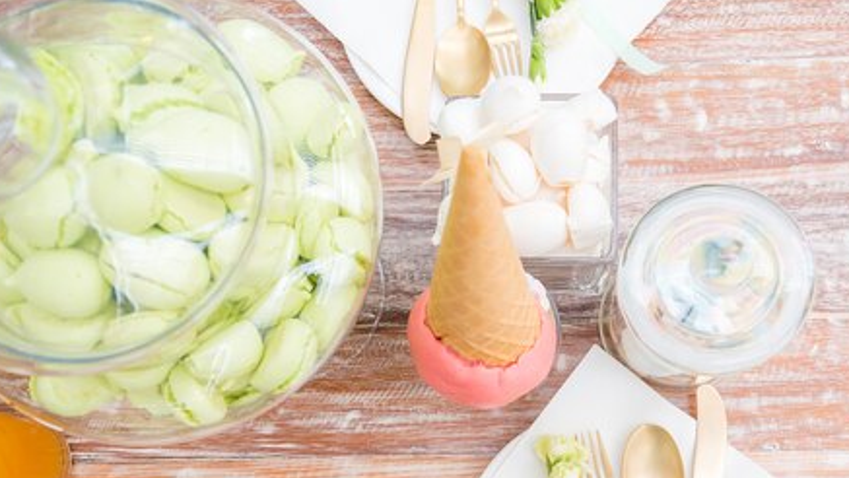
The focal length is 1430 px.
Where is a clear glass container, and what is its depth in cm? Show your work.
Position in the image: (708, 286)
Edges: (612, 354), (795, 222)
Size in pixels = √((795 − 612)² + (354 − 222)²) = 226 px
True size ≈ 12.9 cm
Distance from the camera = focal length × true size ÷ size in pixels = 1430 × 12.9 ÷ 226 = 81.6 cm
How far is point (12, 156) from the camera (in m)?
0.658
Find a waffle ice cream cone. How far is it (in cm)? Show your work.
Position in the image: (480, 276)
Edges: (467, 148), (492, 366)
Size in pixels = √((492 − 467)² + (366 − 148)²) = 219 px
True size ≈ 11.4 cm
Distance from the camera = focal length × true size ÷ size in pixels = 1430 × 11.4 ÷ 219 = 74.4 cm
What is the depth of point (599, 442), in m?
0.893
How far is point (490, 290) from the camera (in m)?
0.740
